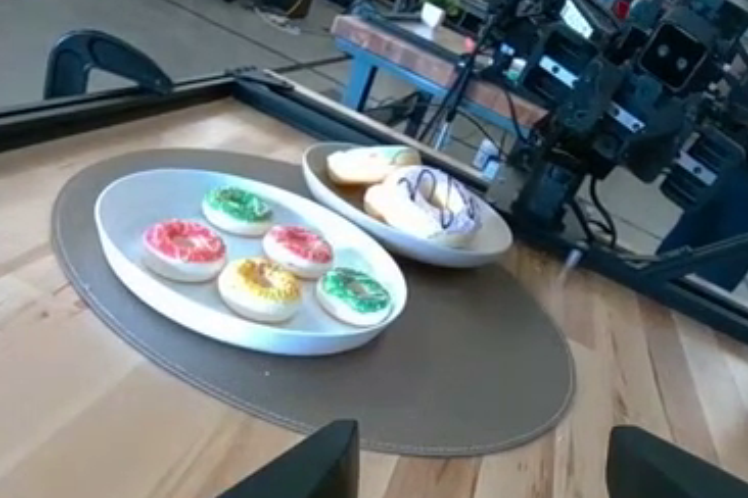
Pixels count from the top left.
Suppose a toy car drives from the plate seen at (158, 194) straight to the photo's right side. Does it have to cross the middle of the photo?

Yes.

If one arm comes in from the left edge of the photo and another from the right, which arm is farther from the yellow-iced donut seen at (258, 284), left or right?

Right.

